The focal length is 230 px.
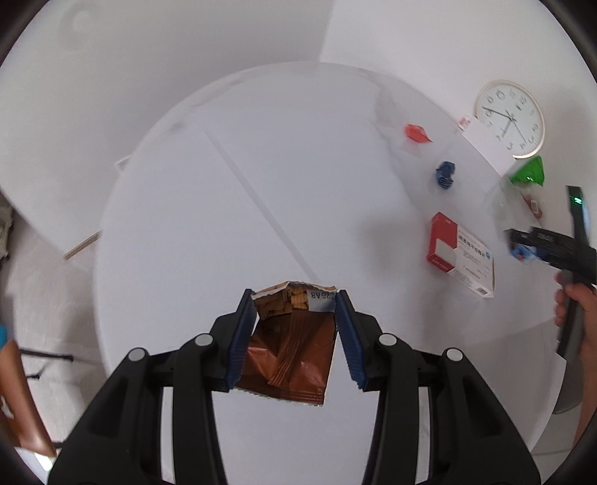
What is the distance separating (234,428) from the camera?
0.15 m

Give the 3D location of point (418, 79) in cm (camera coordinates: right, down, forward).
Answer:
(46.0, -61.0, 60.0)

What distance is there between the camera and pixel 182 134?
31.2 cm

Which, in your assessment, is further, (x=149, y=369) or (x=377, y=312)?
(x=377, y=312)

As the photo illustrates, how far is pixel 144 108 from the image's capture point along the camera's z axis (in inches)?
24.94

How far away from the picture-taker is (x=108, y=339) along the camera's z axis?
0.531ft

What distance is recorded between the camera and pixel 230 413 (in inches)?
6.22

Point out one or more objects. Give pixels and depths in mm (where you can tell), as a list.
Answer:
- torn brown snack wrapper [291, 347]: 100 mm
- white card [485, 144]
- crumpled blue wrapper [445, 175]: 347 mm
- green packet [528, 172]
- red wrapper [417, 133]: 398 mm
- white round table [187, 209]: 249 mm

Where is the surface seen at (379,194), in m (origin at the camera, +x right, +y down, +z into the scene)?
(0.120, -0.069, 0.308)

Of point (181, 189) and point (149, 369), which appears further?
point (181, 189)

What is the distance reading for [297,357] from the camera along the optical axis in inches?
3.89

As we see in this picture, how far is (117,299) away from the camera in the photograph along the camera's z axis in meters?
0.18

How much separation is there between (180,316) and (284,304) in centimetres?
14.0

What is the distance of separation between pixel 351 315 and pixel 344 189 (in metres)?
0.24

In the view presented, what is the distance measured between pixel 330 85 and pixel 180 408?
632 mm

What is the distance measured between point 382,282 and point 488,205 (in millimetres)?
367

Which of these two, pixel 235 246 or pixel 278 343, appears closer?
pixel 278 343

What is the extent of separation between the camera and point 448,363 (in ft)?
0.19
